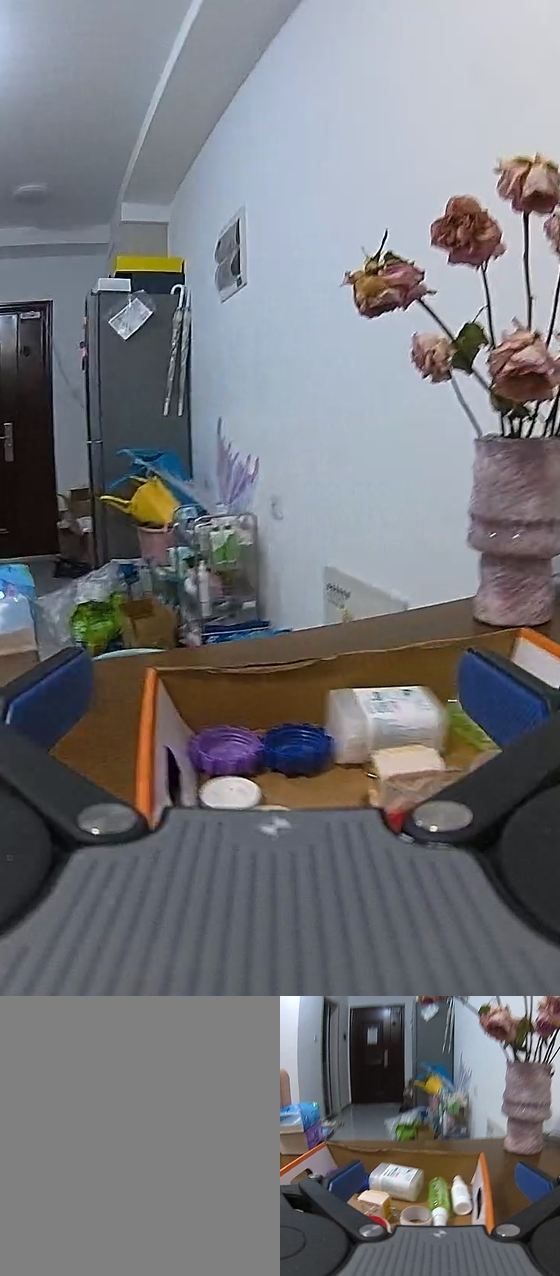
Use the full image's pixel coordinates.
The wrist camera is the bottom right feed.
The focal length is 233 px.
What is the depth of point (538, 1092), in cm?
52.3
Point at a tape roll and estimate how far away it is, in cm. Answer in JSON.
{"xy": [415, 1216], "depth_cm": 31.5}
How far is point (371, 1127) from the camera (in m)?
3.400
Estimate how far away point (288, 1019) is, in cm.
227.0
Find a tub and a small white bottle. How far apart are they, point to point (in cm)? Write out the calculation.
Tub: pixel (396, 1180), depth ≈ 36.7 cm
Small white bottle: pixel (460, 1194), depth ≈ 35.1 cm
Gap in the image plane ≈ 10.6 cm
Depth gap = 36.7 - 35.1 = 1.6 cm
Distance = sqrt(gap in the image plane^2 + depth gap^2) = sqrt(10.6^2 + 1.6^2) = 10.7 cm
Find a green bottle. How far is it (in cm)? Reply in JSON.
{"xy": [438, 1191], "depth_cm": 35.9}
